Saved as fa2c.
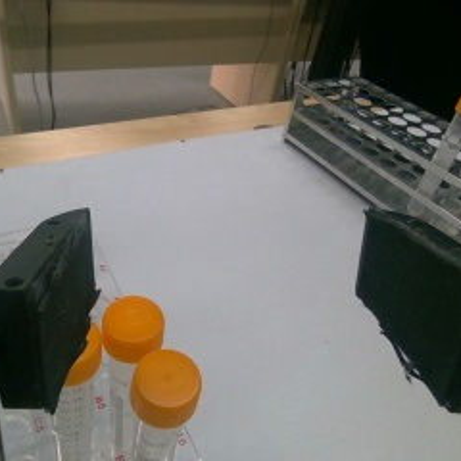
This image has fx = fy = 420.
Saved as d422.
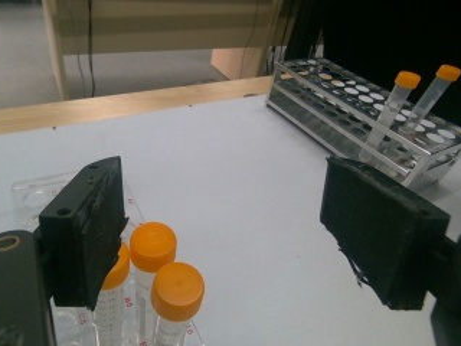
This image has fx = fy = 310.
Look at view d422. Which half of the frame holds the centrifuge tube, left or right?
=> left
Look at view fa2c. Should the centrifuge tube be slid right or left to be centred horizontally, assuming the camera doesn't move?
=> right
